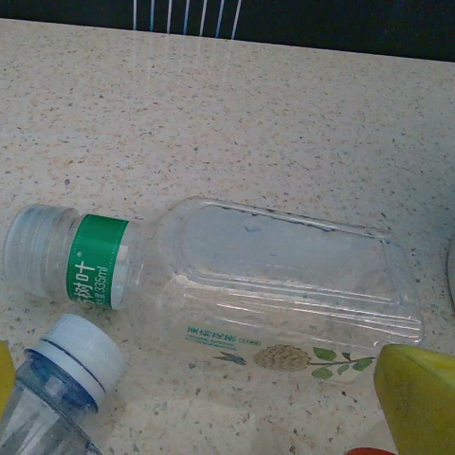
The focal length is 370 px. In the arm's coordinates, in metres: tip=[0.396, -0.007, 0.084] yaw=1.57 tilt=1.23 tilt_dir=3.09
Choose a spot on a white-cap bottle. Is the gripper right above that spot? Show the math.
White-cap bottle: pixel (69, 374)
Spot straight below the gripper: (167, 438)
Gap right in the picture ≈ -0.036 m
Gap up in the picture ≈ 0.007 m
Picture right, in the arm's axes = (cos(yaw), sin(yaw)) = (cos(1.57), sin(1.57)) = (0.001, 1.000)
Picture up, in the arm's axes = (-sin(yaw), cos(yaw)) = (-1.000, 0.001)
Move = gap right × picture right + gap up × picture up = -0.036 × (0.001, 1.000) + 0.007 × (-1.000, 0.001) = (-0.007, -0.036) m
Goal = tip + move = (0.396, -0.007) + (-0.007, -0.036) = (0.389, -0.043) m
Length of the move = √((-0.007)² + (-0.036)²) = 0.037 m
Lined up (within 0.02 m)? 0.037 ≥ 0.02, so no
